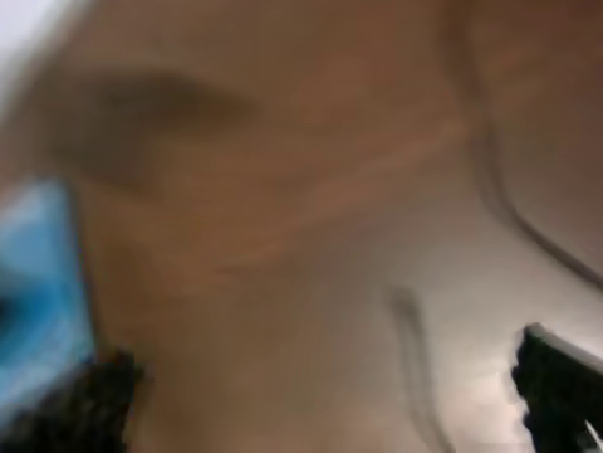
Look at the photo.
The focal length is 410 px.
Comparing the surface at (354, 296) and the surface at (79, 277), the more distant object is the surface at (79, 277).
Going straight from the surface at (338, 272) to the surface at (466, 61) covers 19.9 centimetres.
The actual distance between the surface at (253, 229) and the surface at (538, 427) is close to 33.2 centimetres.
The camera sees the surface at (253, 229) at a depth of 40.0 centimetres.
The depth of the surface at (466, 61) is 29.2 centimetres.
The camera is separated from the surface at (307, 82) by 34.9 centimetres.
